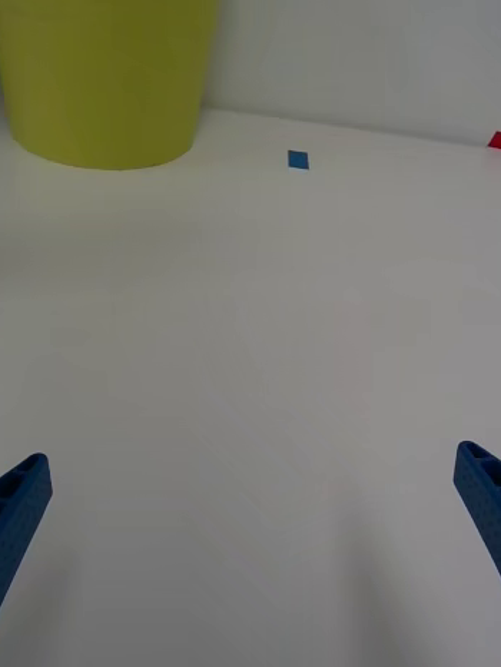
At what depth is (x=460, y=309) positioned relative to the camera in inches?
14.47

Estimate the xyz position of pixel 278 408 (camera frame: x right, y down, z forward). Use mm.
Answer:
(14, 36, 278)

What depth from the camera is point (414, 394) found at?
30.0 centimetres

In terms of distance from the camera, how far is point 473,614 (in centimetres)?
21.3

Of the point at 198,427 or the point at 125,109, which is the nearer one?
the point at 198,427

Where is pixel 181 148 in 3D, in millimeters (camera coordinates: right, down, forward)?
(-60, -160, 478)

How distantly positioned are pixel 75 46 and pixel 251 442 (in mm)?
296

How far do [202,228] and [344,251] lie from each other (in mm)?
102

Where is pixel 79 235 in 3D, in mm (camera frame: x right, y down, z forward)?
(-112, -65, 366)

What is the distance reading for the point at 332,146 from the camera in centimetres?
55.3

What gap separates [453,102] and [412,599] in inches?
21.21

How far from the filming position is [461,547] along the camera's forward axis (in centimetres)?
23.4

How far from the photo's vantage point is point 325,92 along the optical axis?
0.581 meters

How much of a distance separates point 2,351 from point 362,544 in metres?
0.191

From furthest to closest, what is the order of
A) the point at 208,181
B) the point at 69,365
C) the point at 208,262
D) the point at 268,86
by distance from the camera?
the point at 268,86, the point at 208,181, the point at 208,262, the point at 69,365

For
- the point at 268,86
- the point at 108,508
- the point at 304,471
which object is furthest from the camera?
the point at 268,86

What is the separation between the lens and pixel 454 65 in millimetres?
566

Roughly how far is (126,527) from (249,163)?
1.173ft

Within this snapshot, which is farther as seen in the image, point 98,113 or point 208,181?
point 208,181

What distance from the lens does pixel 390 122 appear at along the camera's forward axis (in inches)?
23.84

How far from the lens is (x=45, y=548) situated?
20.8 cm

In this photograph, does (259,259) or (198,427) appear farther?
(259,259)

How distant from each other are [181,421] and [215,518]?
0.051 meters
